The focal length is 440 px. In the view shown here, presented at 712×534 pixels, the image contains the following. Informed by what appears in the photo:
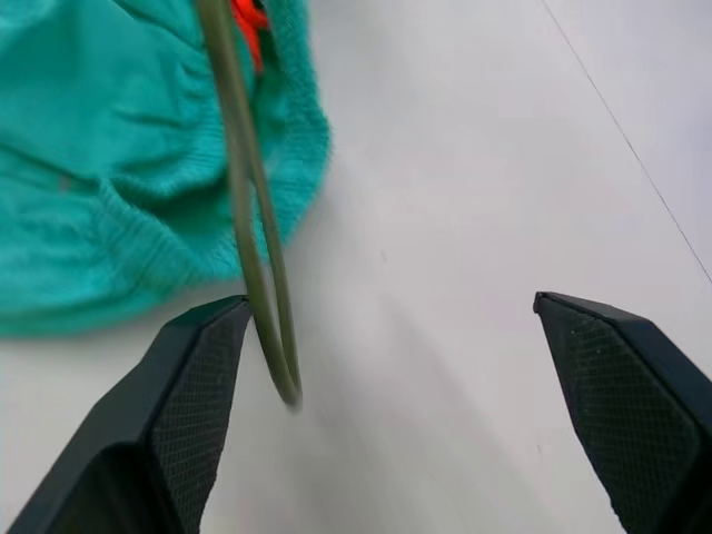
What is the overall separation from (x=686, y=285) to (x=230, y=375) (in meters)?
0.299

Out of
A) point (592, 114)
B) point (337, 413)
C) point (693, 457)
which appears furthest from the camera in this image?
point (592, 114)

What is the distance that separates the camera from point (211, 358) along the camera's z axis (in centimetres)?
7.6

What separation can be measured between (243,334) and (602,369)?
0.070 m

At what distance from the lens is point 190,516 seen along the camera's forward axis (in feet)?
0.220

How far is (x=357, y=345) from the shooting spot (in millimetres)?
177

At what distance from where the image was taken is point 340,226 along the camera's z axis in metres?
0.179

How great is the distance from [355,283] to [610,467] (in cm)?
11.7

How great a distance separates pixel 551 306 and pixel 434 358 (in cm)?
9.7

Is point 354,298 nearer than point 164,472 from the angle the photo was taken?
No

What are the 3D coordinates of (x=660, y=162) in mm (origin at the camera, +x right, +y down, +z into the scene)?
(206, -68, 289)

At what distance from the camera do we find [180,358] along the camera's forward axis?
0.221ft

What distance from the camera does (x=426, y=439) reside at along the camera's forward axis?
0.178 metres

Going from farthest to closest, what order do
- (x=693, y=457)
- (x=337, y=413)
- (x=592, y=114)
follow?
(x=592, y=114) → (x=337, y=413) → (x=693, y=457)

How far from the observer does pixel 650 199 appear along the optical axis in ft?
0.907

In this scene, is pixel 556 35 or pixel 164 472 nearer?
pixel 164 472

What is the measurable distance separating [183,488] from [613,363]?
72 millimetres

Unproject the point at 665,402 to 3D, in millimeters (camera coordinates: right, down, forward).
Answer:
(45, 19, 61)

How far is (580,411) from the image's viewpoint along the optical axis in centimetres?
8.5

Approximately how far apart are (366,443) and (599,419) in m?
0.105

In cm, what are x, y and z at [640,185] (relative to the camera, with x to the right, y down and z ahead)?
(18.3, -5.0, 27.5)

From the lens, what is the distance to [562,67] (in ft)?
0.889

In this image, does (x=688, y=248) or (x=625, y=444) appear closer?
(x=625, y=444)
